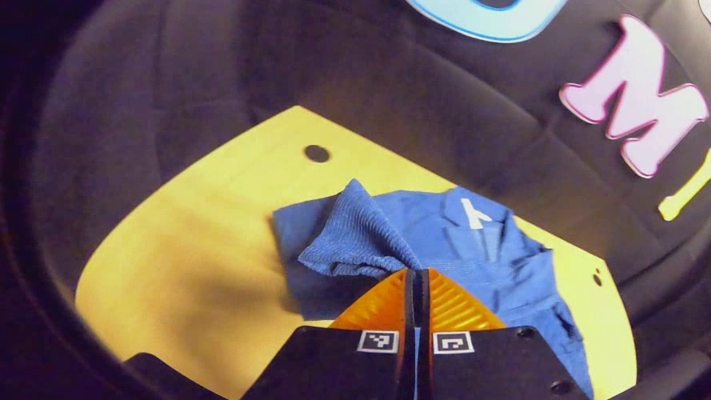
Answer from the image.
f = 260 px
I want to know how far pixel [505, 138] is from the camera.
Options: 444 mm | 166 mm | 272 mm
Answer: 444 mm
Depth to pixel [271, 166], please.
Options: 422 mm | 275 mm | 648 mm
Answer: 422 mm
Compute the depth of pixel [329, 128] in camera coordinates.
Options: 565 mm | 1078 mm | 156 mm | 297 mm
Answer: 565 mm
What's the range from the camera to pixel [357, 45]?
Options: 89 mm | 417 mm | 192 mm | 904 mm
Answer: 417 mm
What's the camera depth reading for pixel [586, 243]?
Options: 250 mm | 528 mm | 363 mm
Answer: 528 mm
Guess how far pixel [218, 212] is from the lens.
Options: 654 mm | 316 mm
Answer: 316 mm
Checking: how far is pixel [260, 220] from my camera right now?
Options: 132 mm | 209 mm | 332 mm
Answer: 332 mm
